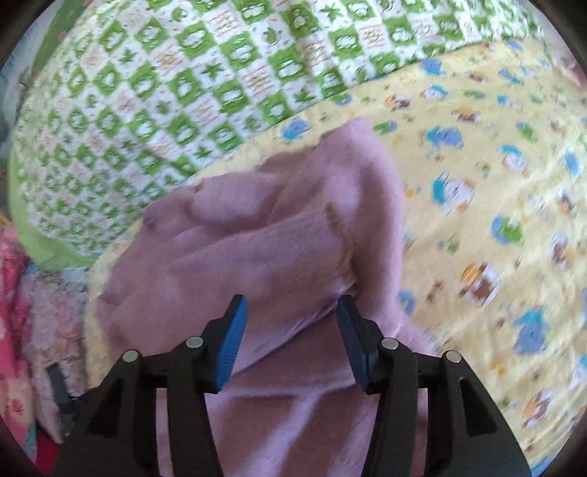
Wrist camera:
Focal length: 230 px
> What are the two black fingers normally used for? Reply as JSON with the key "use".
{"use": "gripping and picking up objects"}
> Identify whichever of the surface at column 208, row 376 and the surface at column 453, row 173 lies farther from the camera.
That would be the surface at column 453, row 173.
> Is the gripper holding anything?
It doesn't appear to be holding anything; its open fingers are at the folded mauve fabric.
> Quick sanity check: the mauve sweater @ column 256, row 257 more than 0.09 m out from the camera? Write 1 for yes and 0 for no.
1
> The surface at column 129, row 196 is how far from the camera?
0.319 m, roughly.
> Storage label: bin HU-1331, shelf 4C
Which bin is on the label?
Bin HU-1331
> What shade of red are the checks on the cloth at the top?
The checks on that cloth are green and white, not red.
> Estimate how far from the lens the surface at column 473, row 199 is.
Depth: 0.125 m.
